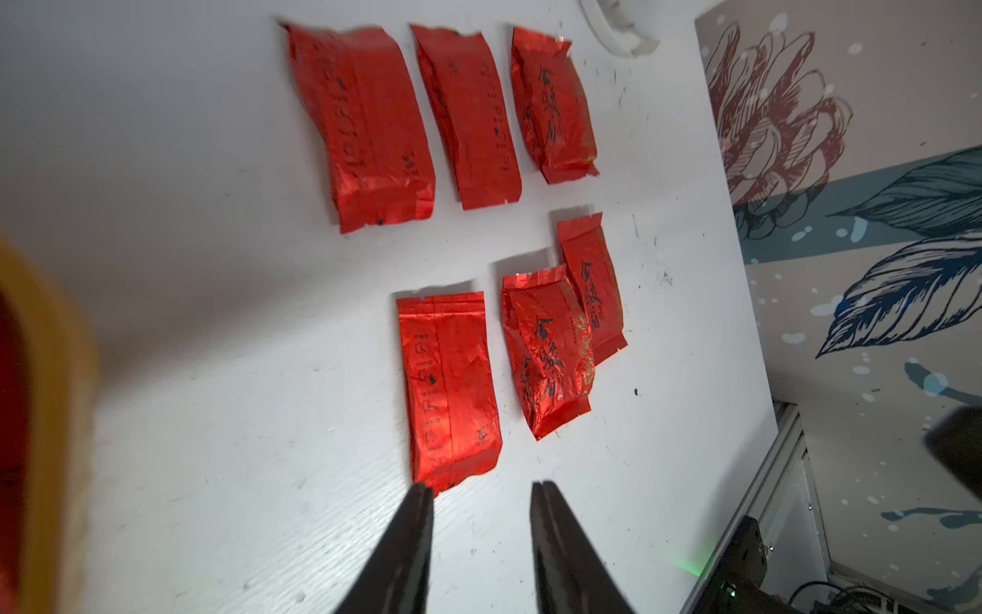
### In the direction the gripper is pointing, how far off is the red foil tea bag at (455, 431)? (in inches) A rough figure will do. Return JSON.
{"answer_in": 3}

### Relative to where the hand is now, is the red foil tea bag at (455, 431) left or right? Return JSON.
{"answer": "left"}

